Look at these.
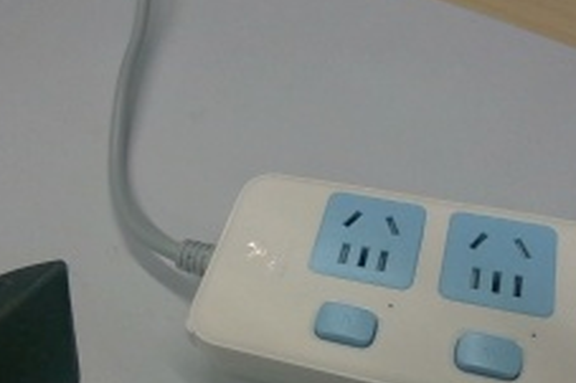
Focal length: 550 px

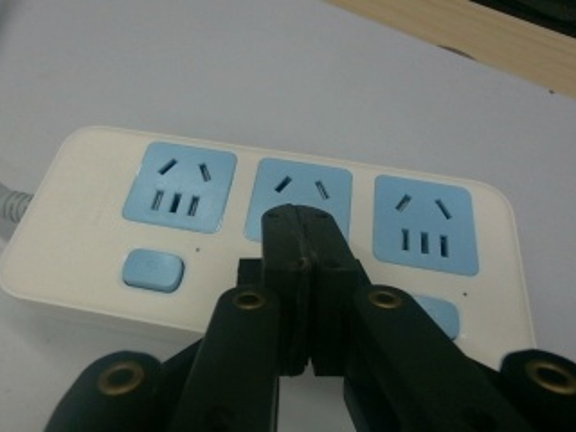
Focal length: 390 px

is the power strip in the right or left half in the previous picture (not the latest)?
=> Right
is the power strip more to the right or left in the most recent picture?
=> Left
